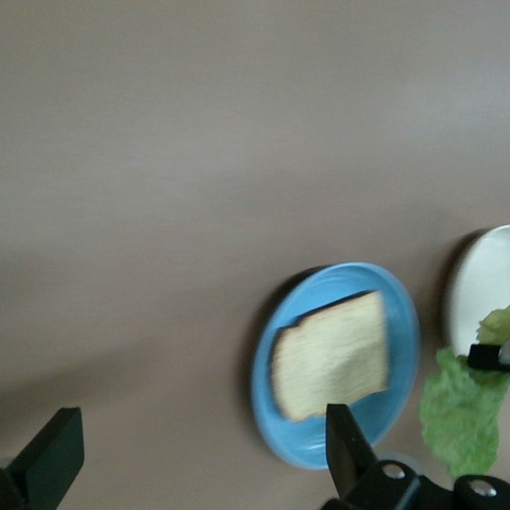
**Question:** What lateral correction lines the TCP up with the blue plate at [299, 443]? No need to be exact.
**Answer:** Looks like 73 millimeters right.

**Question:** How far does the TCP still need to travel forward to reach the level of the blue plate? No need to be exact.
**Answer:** 213 millimeters from the fingertips.

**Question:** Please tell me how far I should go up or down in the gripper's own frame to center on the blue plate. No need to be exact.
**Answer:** Moving 131 millimeters down aligns it.

